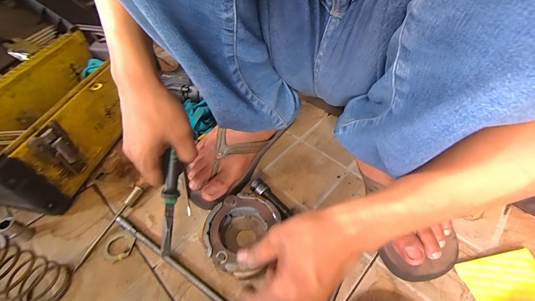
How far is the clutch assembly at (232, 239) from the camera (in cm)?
32.6
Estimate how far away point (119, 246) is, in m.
0.338
